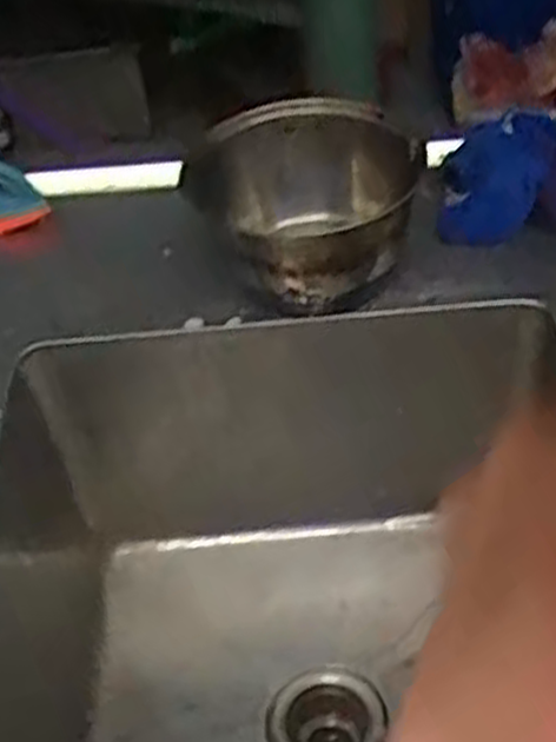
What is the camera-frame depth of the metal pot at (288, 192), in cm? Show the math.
Edges: (181, 175), (421, 175)
True size parallel to the image plane ≈ 20.5 cm
Size in pixels = 421 - 181 = 240 px
Focal length ≈ 930 px
Depth = focal length · true size / size in pixels = 930 · 20.5 / 240 = 79.4 cm
